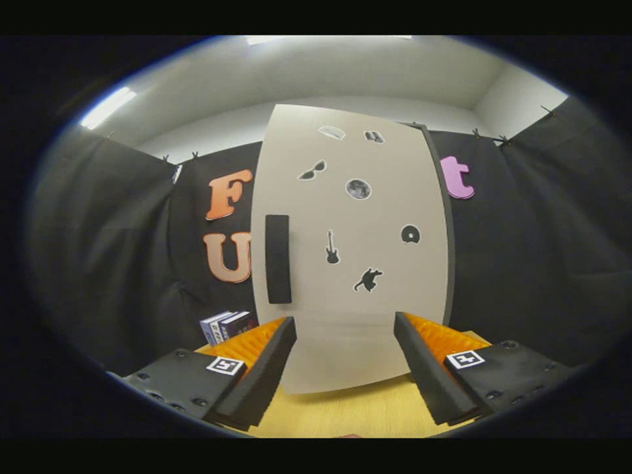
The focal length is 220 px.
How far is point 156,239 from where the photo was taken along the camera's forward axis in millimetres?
1042

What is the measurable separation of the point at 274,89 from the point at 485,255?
10.115 feet

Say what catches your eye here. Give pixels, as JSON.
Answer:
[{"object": "dark vertical handle", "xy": [278, 259]}, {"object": "cabinet door", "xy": [349, 263]}]

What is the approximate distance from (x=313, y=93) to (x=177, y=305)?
3.12m

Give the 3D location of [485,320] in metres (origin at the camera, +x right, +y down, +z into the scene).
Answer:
(0.819, 0.468, 0.738)

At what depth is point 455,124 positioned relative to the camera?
7.186 ft

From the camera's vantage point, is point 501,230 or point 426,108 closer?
point 501,230

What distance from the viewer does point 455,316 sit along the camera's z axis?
80.4 cm

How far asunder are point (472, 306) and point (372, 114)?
269.9cm

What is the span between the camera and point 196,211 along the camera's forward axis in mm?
1149

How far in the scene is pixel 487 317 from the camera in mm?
735

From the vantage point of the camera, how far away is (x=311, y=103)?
2.39 metres

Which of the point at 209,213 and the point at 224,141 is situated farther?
the point at 224,141

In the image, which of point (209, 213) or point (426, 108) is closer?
point (209, 213)

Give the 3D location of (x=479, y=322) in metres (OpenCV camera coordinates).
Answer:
(0.788, 0.482, 0.748)

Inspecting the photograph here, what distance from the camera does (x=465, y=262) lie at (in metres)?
0.81

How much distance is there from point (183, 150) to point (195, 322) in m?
2.63

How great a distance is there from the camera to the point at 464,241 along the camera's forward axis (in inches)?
32.54
